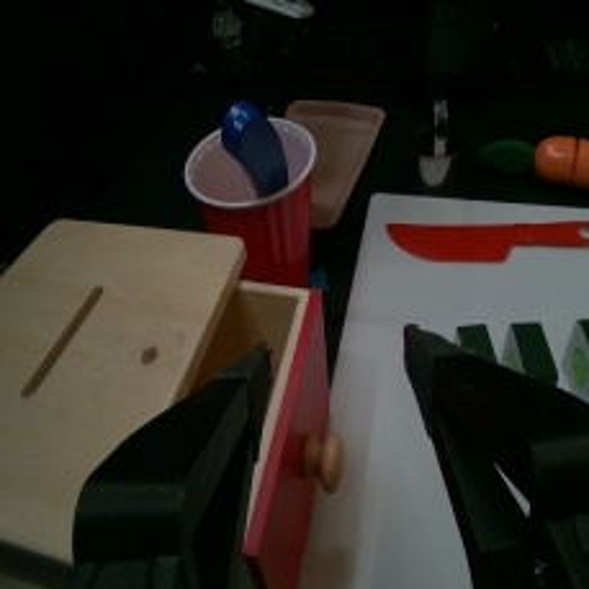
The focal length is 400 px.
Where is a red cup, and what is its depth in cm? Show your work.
Pixel: (276, 232)
Edge pixels: (194, 197), (310, 204)
Size in pixels = sqrt((310 - 194)**2 + (204 - 197)**2) = 116 px
True size ~ 8.0 cm
Depth = focal length * true size / size in pixels = 400 * 8.0 / 116 = 27.6 cm
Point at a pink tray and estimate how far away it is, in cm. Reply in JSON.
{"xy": [343, 132], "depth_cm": 51.2}
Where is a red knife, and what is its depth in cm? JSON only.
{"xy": [469, 243], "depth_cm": 36.3}
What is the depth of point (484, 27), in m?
0.513
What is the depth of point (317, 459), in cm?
20.2
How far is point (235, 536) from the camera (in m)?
0.104
